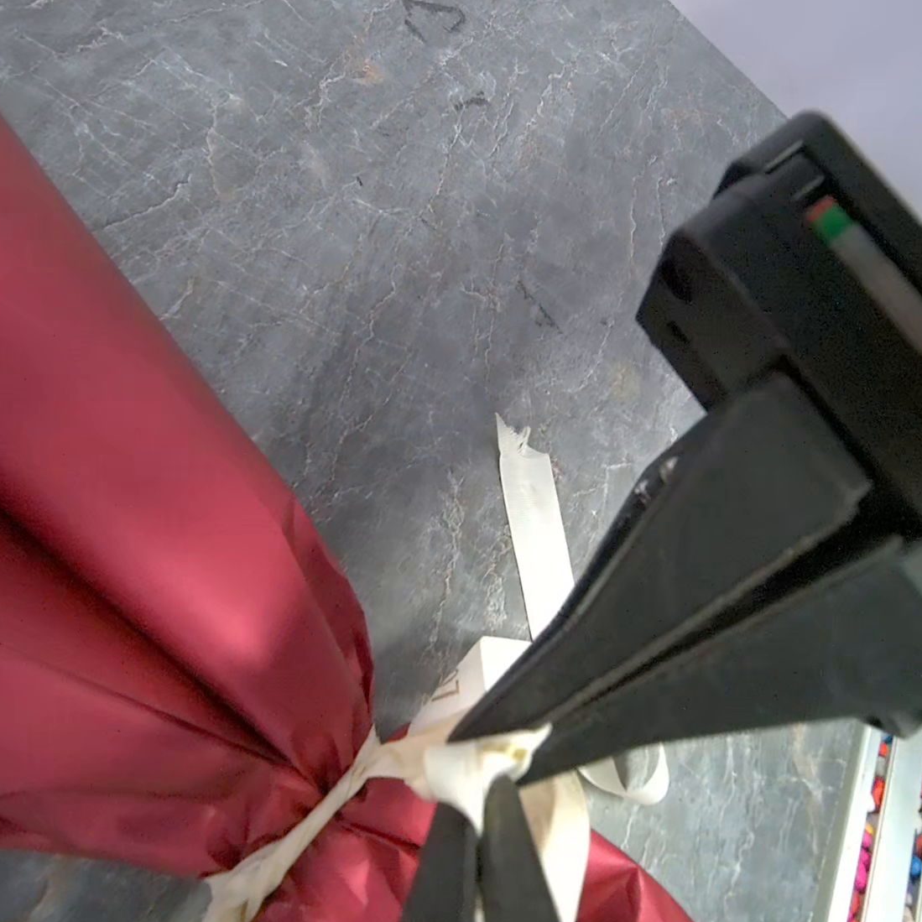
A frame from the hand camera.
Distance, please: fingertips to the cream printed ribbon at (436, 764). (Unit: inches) 0.4 in
